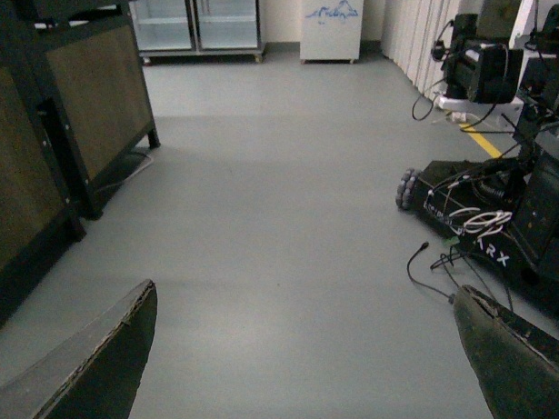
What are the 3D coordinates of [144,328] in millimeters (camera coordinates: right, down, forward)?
(-34, 30, 89)

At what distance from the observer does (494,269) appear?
3.241 ft

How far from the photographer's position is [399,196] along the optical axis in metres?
1.280

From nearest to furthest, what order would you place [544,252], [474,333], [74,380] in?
[74,380] → [474,333] → [544,252]

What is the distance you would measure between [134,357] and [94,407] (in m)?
0.015

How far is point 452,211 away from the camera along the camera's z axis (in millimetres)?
1075

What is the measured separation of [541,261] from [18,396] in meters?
0.927

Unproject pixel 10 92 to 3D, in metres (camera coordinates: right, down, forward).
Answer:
(-0.708, -0.309, 0.940)

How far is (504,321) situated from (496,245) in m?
1.014

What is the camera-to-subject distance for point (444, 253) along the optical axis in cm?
110.3

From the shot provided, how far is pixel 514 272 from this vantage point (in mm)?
915

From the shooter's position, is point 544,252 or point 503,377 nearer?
point 503,377

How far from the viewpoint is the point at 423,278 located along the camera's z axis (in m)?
1.009

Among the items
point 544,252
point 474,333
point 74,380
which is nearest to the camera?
point 74,380

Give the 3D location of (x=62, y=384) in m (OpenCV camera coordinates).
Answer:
(-0.038, 0.031, 0.062)

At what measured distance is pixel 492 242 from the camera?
962 mm

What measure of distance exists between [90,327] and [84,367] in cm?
1.2

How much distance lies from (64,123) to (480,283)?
131.6cm

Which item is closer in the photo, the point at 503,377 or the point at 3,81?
the point at 503,377

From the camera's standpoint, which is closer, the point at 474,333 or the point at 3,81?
the point at 474,333

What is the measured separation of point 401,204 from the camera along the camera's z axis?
4.207 ft

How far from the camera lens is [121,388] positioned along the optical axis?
0.261 feet

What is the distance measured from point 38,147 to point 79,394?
3.920ft
